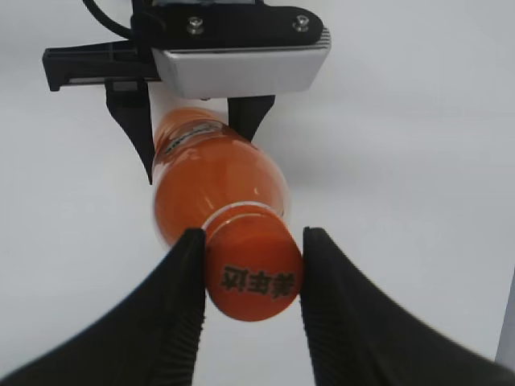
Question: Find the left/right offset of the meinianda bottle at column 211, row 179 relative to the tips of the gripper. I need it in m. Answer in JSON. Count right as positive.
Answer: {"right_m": -0.015}

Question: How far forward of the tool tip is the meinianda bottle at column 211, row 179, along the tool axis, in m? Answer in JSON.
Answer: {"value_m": 0.028}

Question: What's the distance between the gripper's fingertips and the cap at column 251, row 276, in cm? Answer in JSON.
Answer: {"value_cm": 1.4}

